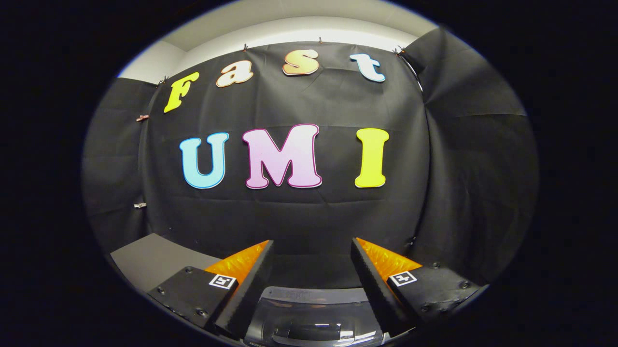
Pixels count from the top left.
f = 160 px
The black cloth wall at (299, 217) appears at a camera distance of 723mm.
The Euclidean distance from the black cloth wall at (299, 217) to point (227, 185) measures 406mm.
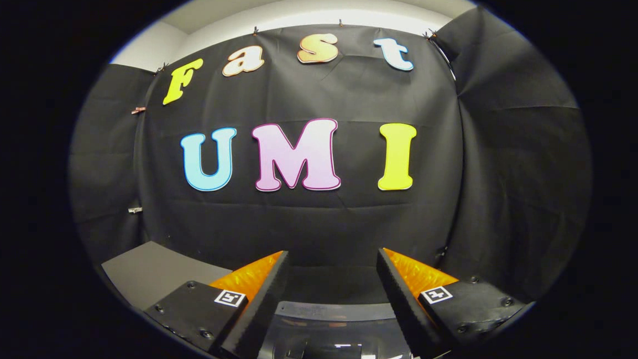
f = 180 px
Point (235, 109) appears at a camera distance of 703mm.
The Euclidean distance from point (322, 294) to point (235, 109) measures 1133mm.
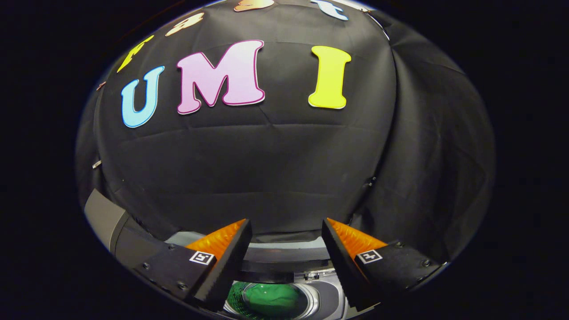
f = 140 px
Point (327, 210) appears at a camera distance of 783mm.
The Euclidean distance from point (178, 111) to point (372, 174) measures 1027mm.
